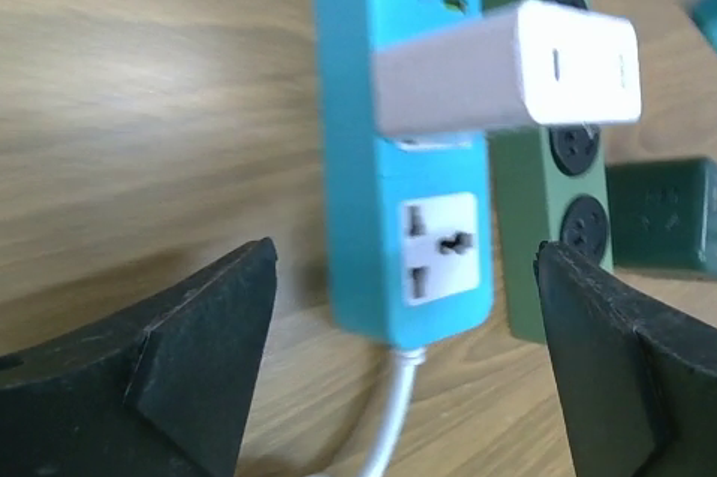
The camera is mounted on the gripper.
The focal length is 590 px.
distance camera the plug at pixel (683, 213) 27.8 cm
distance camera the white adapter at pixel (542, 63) 13.8 cm
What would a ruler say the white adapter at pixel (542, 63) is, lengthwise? 7.5 cm
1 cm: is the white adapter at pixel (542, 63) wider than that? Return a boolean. true
